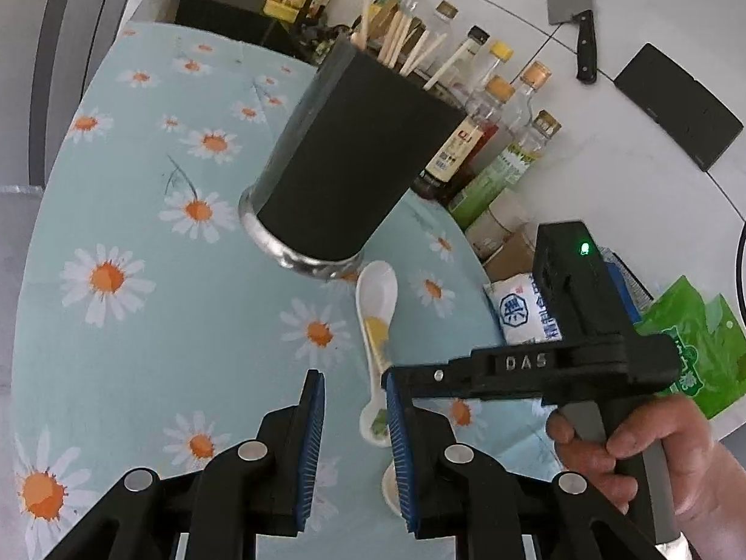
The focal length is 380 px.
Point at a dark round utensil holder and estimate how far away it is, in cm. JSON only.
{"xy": [364, 128], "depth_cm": 21.4}
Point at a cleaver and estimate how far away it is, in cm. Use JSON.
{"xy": [563, 10], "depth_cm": 38.3}
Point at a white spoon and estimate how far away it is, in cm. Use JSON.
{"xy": [378, 279], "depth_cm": 29.2}
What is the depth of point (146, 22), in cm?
44.5
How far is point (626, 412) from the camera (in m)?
0.177
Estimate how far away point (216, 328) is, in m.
0.217
